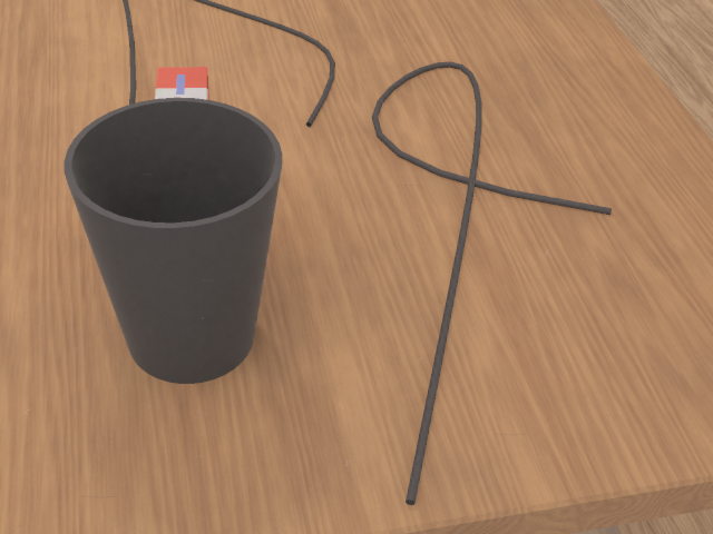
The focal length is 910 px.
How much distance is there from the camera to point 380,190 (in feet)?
1.79

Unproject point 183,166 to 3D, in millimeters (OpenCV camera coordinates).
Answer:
(-82, -47, 428)

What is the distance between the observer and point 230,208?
436 millimetres

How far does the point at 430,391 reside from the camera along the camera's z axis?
0.43 m

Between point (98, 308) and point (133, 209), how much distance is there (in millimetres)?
65

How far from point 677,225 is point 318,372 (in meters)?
0.24

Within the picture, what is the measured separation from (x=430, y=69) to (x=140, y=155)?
0.29m

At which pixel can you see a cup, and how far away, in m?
[186, 267], 0.366 m

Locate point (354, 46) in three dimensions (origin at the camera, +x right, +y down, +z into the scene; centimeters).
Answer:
(-0.1, -16.2, 66.7)

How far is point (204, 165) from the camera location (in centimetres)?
42.7

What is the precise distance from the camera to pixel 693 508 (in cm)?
42.9

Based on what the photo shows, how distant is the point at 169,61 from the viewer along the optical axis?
0.64 metres

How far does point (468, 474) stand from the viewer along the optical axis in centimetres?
40.5

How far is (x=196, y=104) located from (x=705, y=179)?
33.8 cm

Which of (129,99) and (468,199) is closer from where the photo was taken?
(468,199)

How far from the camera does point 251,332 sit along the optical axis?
1.426 ft

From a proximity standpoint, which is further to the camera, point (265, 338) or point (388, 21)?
point (388, 21)

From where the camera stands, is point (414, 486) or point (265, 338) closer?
point (414, 486)
